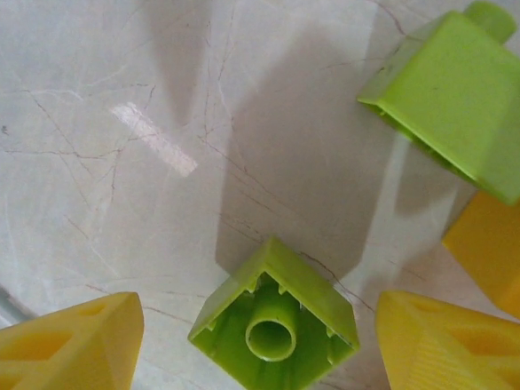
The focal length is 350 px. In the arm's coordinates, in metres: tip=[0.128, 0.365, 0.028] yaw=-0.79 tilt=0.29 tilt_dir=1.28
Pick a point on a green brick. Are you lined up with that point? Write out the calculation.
Green brick: pixel (272, 340)
Spot straight below the gripper: (257, 309)
Error right in the picture ≈ 0.004 m
Error up in the picture ≈ -0.006 m
Picture right, in the arm's axes = (cos(yaw), sin(yaw)) = (cos(-0.79), sin(-0.79)) = (0.704, -0.710)
Picture up, in the arm's axes = (-sin(yaw), cos(yaw)) = (0.710, 0.704)
Move = error right × picture right + error up × picture up = 0.004 × (0.704, -0.710) + (-0.006) × (0.710, 0.704) = (-0.001, -0.007) m
New position = tip + move = (0.128, 0.365) + (-0.001, -0.007) = (0.127, 0.358) m
Length of the move = √((-0.001)² + (-0.007)²) = 0.007 m
Lined up (within 0.02 m)? 0.007 < 0.02, so yes
